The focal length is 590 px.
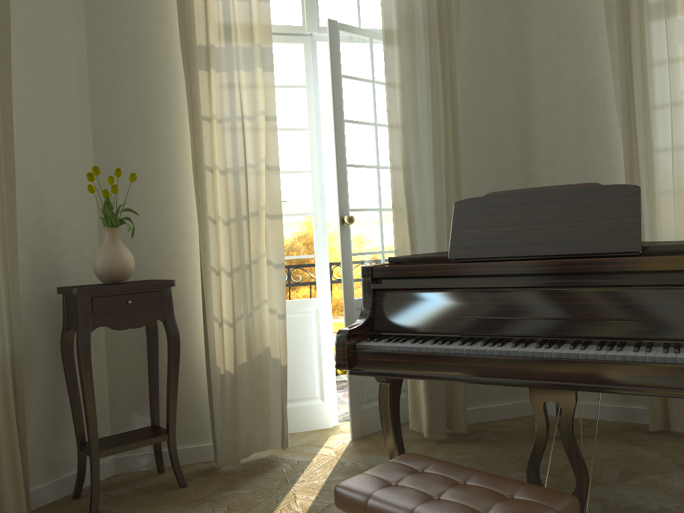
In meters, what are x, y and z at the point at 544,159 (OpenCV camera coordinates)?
(1.39, -0.67, 4.06)

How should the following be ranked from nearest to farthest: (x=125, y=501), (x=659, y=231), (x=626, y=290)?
(x=626, y=290) < (x=125, y=501) < (x=659, y=231)

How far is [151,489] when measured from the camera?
3187 millimetres

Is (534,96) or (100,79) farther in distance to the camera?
(534,96)

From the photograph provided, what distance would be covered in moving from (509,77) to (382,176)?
3.69 ft

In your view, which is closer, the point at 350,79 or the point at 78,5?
the point at 78,5

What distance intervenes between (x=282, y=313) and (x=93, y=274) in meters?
1.10

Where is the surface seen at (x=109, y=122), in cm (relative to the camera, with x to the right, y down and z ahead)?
(-135, -78, 344)

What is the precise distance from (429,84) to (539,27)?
0.95 metres

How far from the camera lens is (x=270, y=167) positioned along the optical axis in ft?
11.5

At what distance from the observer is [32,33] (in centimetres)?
313

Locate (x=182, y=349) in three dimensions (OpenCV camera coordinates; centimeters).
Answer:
(-96, 56, 354)

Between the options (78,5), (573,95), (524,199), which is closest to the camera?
(524,199)

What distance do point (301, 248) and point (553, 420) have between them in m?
2.05

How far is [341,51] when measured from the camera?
385 centimetres

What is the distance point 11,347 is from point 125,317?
530 mm

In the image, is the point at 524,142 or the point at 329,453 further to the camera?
the point at 524,142

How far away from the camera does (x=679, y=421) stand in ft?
11.6

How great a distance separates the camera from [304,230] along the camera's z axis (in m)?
4.05

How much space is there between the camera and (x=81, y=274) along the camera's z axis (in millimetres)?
3318

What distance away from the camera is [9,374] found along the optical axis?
273 cm

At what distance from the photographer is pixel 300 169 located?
4.04 meters

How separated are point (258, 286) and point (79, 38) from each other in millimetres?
1740
